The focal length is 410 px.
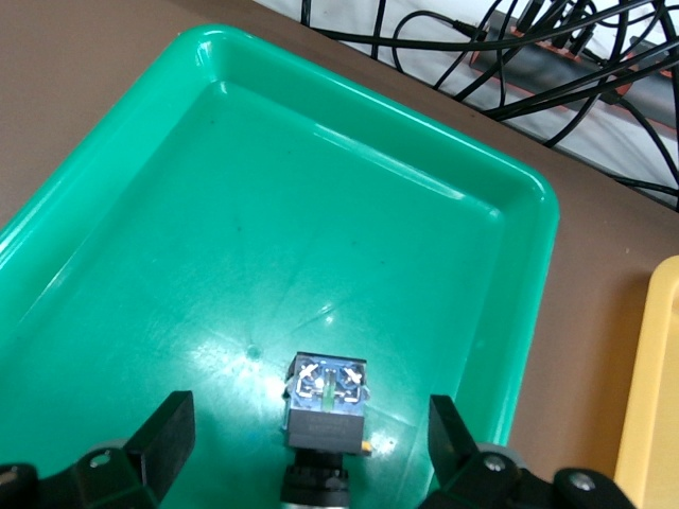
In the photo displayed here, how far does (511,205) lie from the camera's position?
26.0cm

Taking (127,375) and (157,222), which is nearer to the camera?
(127,375)

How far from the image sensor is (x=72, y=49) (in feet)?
0.842

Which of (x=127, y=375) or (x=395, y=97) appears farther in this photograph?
(x=395, y=97)

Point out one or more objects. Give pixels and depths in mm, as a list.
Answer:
- black-bodied push-button [327, 398]: 181 mm

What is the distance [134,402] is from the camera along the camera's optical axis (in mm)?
191

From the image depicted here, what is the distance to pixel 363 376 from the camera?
188 millimetres

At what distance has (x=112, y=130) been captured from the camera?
0.712 ft

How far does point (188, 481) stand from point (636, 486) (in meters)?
0.205

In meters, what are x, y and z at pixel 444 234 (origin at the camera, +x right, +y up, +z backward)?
(0.063, 0.013, -0.254)

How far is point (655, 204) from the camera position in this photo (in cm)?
29.4

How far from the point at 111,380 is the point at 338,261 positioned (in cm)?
12.8

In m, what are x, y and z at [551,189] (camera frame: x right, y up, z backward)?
(0.128, 0.041, -0.249)

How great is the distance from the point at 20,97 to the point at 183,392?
215 mm

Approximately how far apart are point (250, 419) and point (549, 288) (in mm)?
189

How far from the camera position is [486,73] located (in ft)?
1.008

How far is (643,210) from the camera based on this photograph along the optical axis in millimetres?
290

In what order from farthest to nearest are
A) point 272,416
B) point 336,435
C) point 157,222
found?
point 157,222 > point 272,416 > point 336,435
